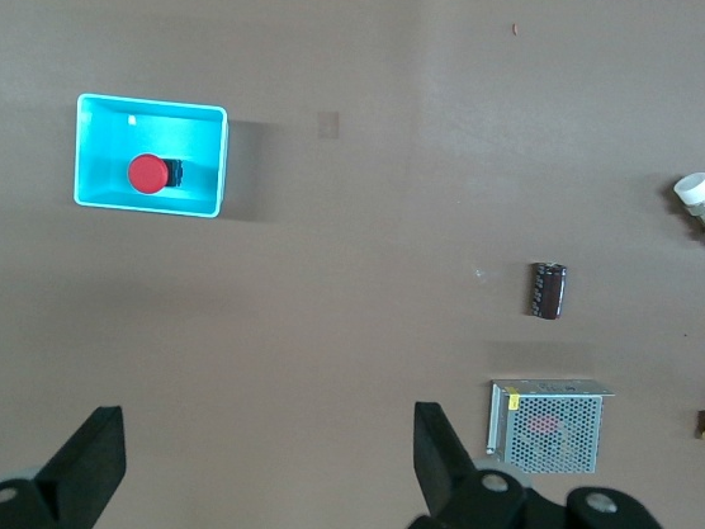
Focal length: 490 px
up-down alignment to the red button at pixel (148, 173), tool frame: 9.0 cm up
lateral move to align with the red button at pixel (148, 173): 14.0 cm left
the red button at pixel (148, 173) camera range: 47.7 cm
